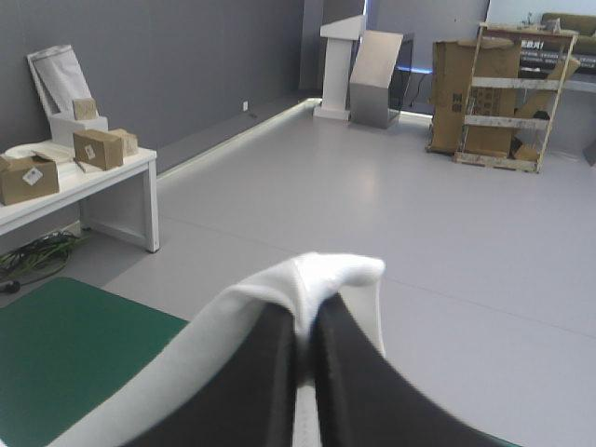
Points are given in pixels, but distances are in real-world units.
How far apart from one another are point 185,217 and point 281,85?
3.430m

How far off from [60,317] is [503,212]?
10.821ft

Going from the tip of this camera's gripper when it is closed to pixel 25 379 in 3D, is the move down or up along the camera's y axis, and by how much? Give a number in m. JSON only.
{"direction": "down", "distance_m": 0.279}

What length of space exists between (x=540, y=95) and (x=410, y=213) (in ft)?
7.121

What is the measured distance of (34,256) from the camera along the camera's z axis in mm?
2496

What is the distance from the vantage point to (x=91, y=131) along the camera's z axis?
2.324 m

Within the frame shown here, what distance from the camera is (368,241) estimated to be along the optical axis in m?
2.981

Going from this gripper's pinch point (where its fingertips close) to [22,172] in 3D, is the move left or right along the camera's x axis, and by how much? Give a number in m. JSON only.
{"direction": "left", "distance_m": 1.084}

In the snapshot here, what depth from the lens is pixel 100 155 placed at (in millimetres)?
2248

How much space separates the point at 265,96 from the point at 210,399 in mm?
5785

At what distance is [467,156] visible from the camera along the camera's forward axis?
15.043ft

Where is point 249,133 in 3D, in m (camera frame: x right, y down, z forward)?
(-0.523, -0.741, 5.001)

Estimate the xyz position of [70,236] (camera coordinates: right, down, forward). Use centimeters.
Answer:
(-134.9, 20.5, 275.7)

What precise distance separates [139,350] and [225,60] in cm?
409.3

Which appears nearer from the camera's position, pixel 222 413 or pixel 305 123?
pixel 222 413

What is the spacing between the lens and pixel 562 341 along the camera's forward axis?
2.199 metres

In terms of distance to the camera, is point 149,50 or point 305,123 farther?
point 305,123

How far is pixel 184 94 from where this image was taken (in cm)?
405.6

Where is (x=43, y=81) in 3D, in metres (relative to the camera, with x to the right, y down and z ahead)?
(-1.442, -0.683, 2.638)

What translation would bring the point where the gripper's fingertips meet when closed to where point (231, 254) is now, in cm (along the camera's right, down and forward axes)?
(-39.2, 28.3, 260.5)

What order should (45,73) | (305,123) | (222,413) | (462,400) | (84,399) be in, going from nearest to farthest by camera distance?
1. (222,413)
2. (84,399)
3. (462,400)
4. (45,73)
5. (305,123)

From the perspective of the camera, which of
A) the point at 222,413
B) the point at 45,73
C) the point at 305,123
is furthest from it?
the point at 305,123

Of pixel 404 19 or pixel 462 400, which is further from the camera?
pixel 404 19

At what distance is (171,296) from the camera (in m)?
2.335

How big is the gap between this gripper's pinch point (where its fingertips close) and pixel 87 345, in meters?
0.908

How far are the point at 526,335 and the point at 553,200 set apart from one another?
1.990 meters

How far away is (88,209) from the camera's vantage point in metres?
2.882
